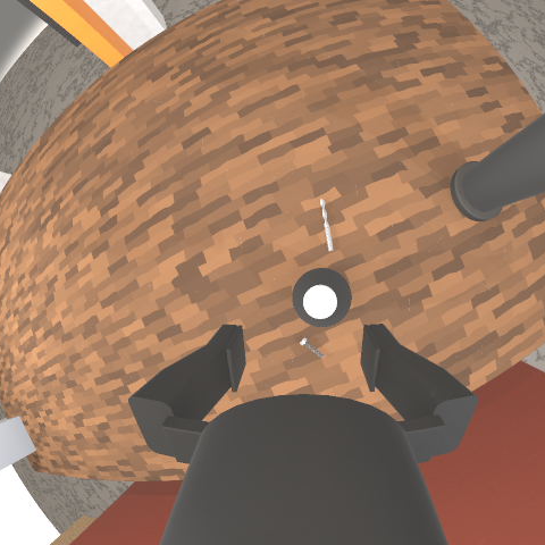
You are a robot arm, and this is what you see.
remaining fingertip advance to the drill bit ... 24.3 cm
distance, fingertips to the bolt ... 23.7 cm
left or right from the jaws to the drill bit ... Right
